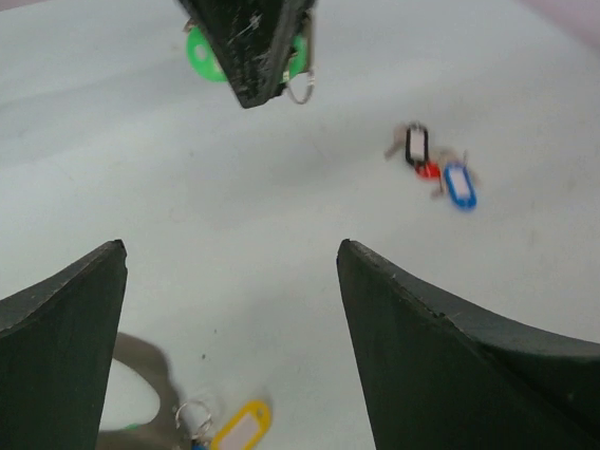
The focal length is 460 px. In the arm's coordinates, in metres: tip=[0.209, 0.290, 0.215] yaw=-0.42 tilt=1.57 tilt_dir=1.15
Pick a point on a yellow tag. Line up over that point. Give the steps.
Yellow tag: at (254, 429)
Going straight down, the gripper lands at: (233, 412)
Offset right in the image ≈ 0.013 m
Offset up in the image ≈ -0.010 m
Image right, in the arm's axes = (cos(yaw), sin(yaw)) = (cos(-0.42), sin(-0.42)) = (0.913, -0.408)
Image up, in the arm's axes = (-sin(yaw), cos(yaw)) = (0.408, 0.913)
Move = offset right × image right + offset up × image up = 0.013 × (0.913, -0.408) + (-0.010) × (0.408, 0.913) = (0.008, -0.014) m
New position = tip + move = (0.209, 0.290) + (0.008, -0.014) = (0.217, 0.276) m
Distance to move = √(0.008² + (-0.014)²) = 0.016 m
Already lined up (within 0.02 m)? 0.016 < 0.02, so yes
